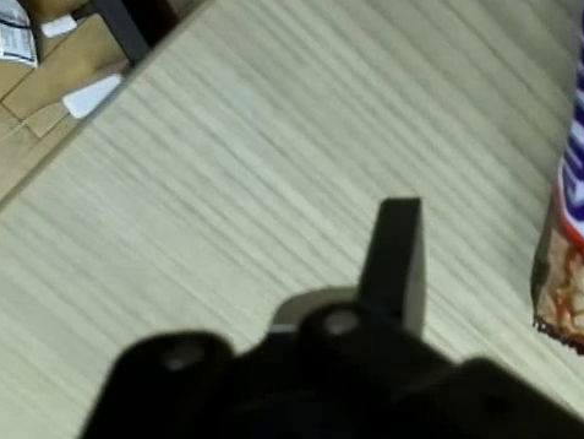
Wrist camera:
[request] How far does the camera sit from the worktop @ [317, 101]?
[reply] 8.3 inches
[request] How far away does the surface at [208, 48] sit from the point where this was shot?
[reply] 8.2 inches
[request] Report the depth value at the surface at [554, 1].
[reply] 7.4 inches
